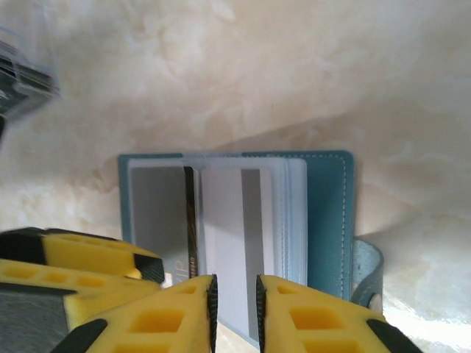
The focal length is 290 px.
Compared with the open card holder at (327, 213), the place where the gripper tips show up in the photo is lower.
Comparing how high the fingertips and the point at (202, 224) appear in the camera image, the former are lower.
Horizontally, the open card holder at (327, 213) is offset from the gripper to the right.
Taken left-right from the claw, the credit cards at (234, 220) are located 0.1 centimeters left.
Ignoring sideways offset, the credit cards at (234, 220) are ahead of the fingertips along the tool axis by 5.6 centimeters.
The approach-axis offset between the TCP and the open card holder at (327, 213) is 4.8 centimeters.
